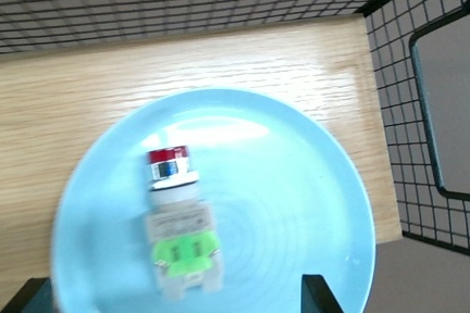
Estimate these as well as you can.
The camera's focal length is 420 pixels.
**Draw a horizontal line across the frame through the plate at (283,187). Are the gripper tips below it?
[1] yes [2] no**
[1]

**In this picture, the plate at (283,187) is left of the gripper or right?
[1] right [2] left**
[1]

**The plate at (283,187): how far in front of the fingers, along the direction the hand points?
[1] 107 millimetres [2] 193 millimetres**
[1]

